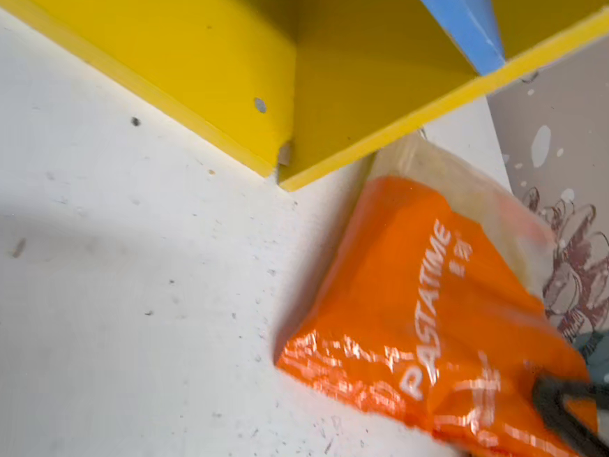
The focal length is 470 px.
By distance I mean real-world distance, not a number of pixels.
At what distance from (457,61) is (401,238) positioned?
11.7cm

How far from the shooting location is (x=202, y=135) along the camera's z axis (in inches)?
10.20

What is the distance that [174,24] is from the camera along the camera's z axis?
0.829 feet

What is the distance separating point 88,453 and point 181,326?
2.47 inches

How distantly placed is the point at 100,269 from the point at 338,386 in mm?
139

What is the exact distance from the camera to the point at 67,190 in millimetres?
191

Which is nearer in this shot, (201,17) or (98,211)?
(98,211)

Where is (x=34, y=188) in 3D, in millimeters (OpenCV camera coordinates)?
(-108, -15, 180)

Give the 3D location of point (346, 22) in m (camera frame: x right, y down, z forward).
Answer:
(0.027, -0.127, 0.312)

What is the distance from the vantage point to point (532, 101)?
2.671 ft

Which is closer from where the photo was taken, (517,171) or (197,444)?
(197,444)

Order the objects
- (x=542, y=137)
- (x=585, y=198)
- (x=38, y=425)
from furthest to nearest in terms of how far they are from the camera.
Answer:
(x=542, y=137), (x=585, y=198), (x=38, y=425)

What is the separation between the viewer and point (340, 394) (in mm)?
263

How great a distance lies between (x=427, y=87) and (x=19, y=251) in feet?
0.649

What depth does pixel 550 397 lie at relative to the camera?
28.3cm

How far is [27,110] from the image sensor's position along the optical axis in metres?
0.187

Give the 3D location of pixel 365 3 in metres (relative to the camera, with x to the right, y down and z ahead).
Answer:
(0.038, -0.136, 0.304)

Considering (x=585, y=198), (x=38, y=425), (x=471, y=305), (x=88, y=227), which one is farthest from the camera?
(x=585, y=198)

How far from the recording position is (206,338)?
224mm

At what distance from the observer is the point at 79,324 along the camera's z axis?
0.588ft

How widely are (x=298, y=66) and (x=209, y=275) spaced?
0.550 ft

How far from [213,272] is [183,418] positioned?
0.222 ft
